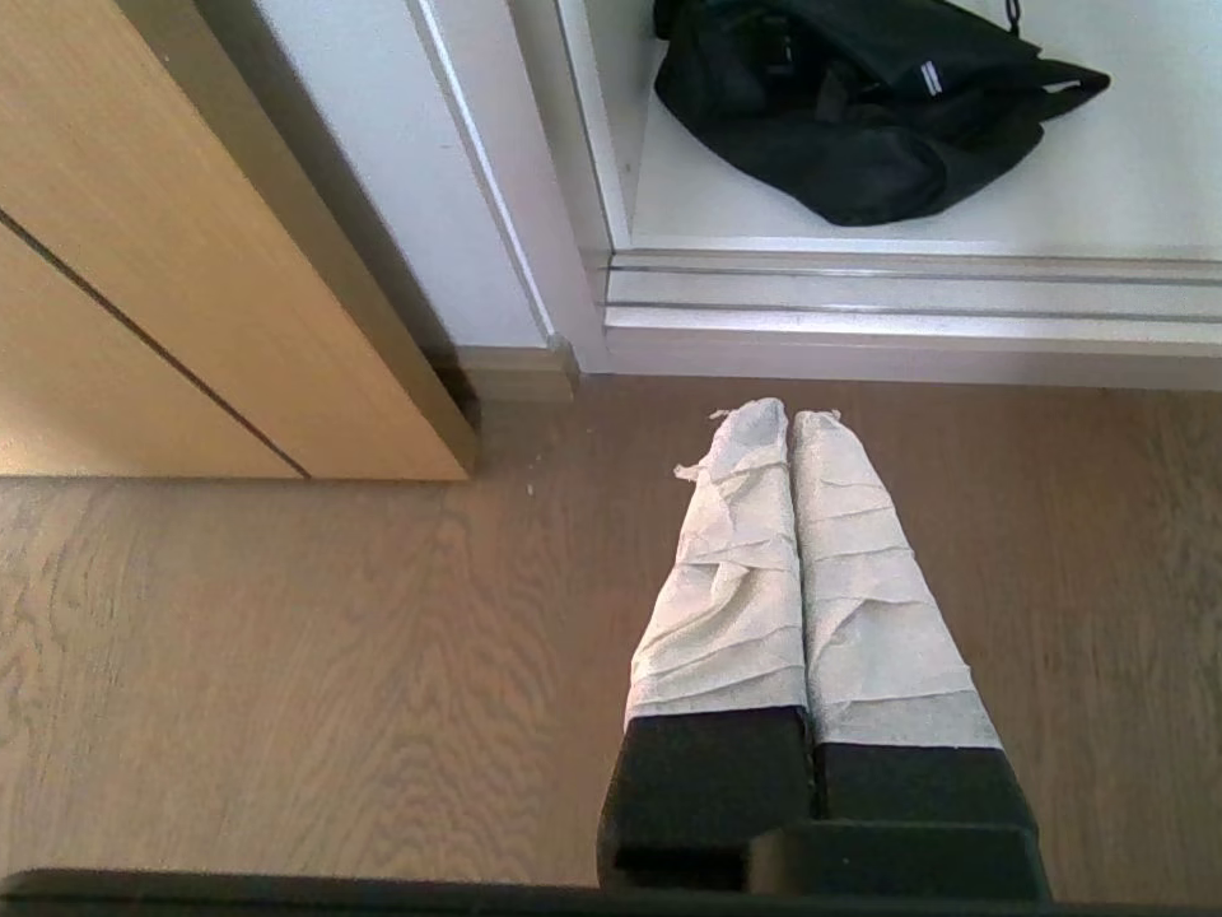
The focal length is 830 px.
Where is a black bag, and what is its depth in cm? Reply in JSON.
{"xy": [871, 99], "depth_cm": 76.1}
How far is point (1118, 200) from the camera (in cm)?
79.5
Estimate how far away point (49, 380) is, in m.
0.60
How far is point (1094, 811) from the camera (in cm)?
64.7
